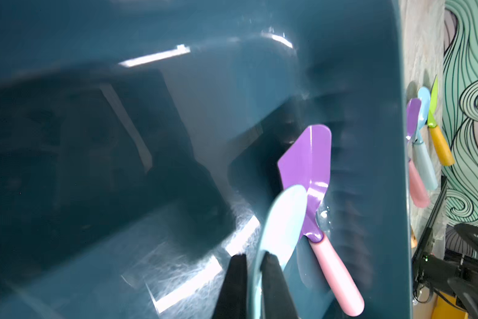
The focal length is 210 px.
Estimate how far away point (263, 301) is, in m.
0.069
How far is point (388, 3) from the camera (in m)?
0.106
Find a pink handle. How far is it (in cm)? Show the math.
Pixel: (338, 277)
Endpoints: (327, 281), (347, 270)
Apparent size = sqrt((347 - 327)^2 + (281 - 270)^2) = 23 px
Actual size: about 2.2 cm
Distance = focal length * actual size / apparent size = 210 * 2.2 / 23 = 20.1 cm
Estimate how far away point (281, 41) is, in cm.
13.9
